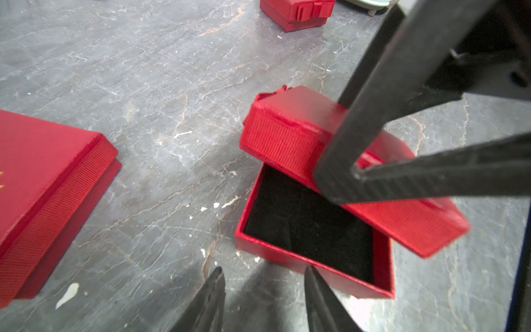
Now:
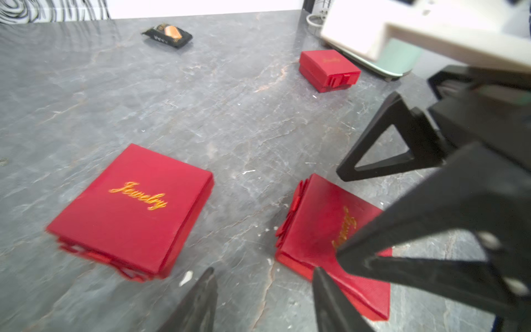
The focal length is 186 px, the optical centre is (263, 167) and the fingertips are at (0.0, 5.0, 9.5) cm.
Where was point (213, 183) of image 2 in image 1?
[127, 152]
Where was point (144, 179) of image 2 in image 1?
out of view
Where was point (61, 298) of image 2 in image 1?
out of view
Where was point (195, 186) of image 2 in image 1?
[66, 155]
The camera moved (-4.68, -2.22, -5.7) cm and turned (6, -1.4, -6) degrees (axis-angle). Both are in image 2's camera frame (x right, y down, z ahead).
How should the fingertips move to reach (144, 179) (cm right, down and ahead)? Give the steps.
Match in image 1: out of view, so can't triangulate
Depth ≈ 15.9 cm
Right of the camera = (x − centre x) × depth / focal length = (144 − 263) × 15.9 / 186 = -10.2 cm
Down from the camera = (y − centre y) × depth / focal length = (179 − 167) × 15.9 / 186 = 1.0 cm
From the fingertips = (right, down, depth) − fingertips = (-10.2, 1.0, 15.9) − (0.0, 5.0, 9.5) = (-10.2, -4.0, 6.4) cm
Between the fingers? no
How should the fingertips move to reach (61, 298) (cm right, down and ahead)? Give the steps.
Match in image 1: out of view, so can't triangulate
Depth ≈ 13.5 cm
Right of the camera ≈ -14.8 cm
Down from the camera ≈ 8.9 cm
From the fingertips = (right, down, depth) − fingertips = (-14.8, 8.9, 13.5) − (0.0, 5.0, 9.5) = (-14.8, 3.9, 4.0) cm
Between the fingers? no
